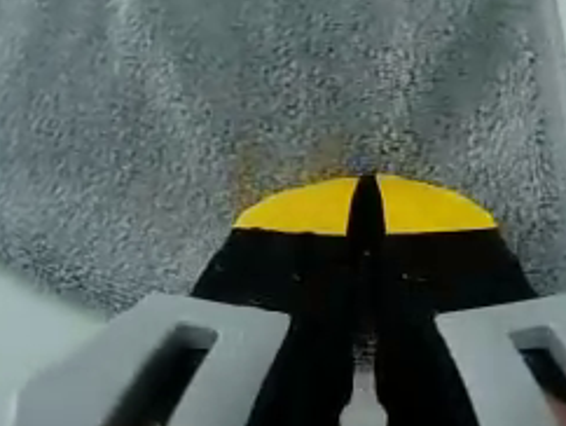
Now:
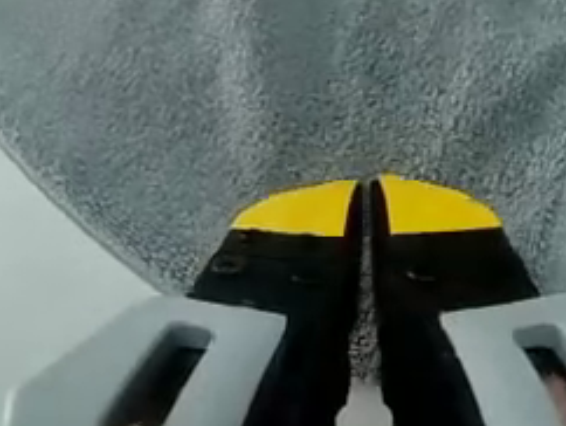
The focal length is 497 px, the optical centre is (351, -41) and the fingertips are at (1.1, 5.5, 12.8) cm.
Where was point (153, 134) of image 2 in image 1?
[102, 182]
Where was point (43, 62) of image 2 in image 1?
out of view
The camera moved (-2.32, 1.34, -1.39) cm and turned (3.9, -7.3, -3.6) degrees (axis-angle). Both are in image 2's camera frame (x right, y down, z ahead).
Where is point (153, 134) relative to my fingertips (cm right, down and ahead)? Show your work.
Same point in image 1: (102, 182)
Lens distortion: too large to triangulate
Depth by eye ≈ 15.6 cm
Right of the camera ≈ -7.0 cm
Down from the camera ≈ 6.1 cm
Offset = (right, down, depth) − fingertips = (-7.0, 6.1, 15.6) − (1.1, 5.5, 12.8) = (-8.1, 0.6, 2.8) cm
Between the fingers? no
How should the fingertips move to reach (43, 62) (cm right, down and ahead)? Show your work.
Same point in image 1: out of view, so can't triangulate
Depth by eye ≈ 18.8 cm
Right of the camera ≈ -13.9 cm
Down from the camera ≈ 4.6 cm
Offset = (right, down, depth) − fingertips = (-13.9, 4.6, 18.8) − (1.1, 5.5, 12.8) = (-15.0, -0.9, 6.0) cm
Between the fingers? no
